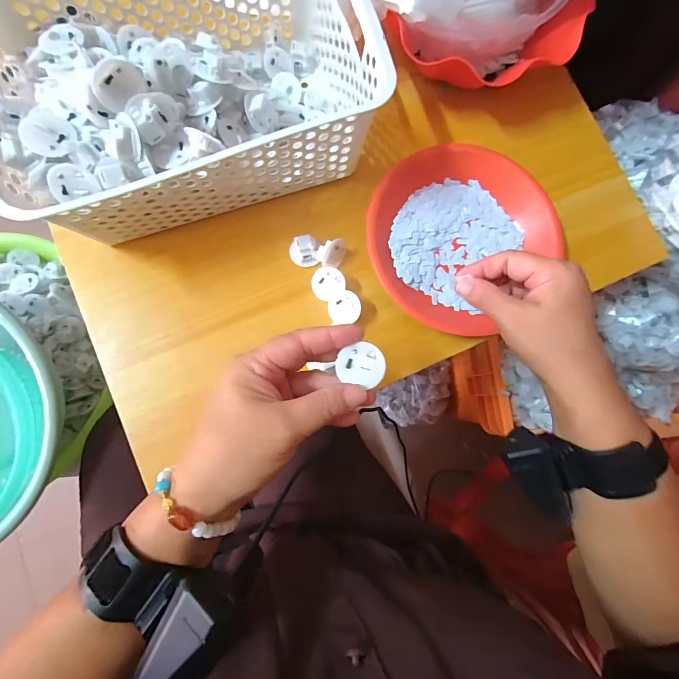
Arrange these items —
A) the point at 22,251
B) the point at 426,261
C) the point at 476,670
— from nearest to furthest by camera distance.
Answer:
the point at 476,670, the point at 426,261, the point at 22,251

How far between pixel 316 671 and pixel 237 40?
529 millimetres

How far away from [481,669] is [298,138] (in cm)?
35.5

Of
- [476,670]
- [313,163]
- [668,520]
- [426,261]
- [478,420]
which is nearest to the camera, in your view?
[476,670]

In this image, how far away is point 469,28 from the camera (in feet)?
1.10

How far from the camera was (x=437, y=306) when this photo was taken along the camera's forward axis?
381 millimetres

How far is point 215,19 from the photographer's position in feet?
1.19

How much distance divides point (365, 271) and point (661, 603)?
336 mm

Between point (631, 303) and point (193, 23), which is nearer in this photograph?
point (193, 23)

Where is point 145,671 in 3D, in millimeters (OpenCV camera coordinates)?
(-100, 171, 192)

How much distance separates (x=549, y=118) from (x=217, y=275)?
1.359ft

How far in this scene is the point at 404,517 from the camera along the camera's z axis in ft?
1.34

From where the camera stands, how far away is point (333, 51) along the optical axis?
0.37 meters

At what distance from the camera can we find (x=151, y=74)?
289mm

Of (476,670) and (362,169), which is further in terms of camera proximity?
(362,169)

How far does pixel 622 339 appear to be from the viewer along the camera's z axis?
0.53m

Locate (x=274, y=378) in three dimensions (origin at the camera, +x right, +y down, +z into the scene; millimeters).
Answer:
(-41, 25, 238)

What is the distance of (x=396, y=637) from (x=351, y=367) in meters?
0.15

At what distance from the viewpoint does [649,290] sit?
511mm

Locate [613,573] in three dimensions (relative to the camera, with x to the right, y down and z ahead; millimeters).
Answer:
(200, 170, 272)

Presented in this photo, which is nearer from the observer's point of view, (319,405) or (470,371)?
(319,405)

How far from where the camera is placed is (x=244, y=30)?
384 millimetres

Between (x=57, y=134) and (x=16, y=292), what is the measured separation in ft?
0.97
